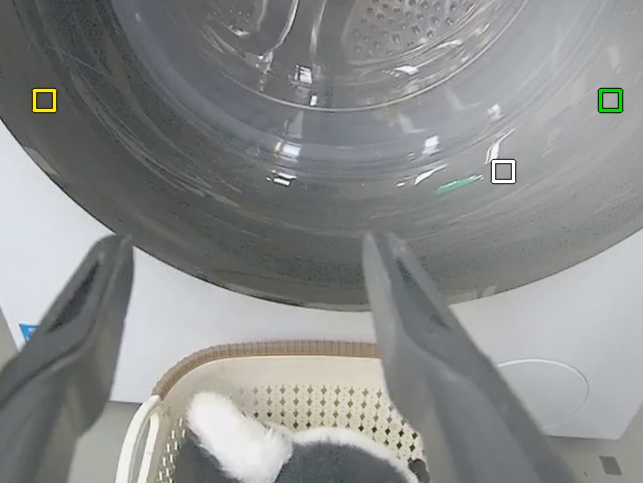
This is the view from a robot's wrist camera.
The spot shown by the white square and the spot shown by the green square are 70 mm apart.
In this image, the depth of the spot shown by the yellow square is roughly 354 mm.
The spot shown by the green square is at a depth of 339 mm.
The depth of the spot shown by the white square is 374 mm.
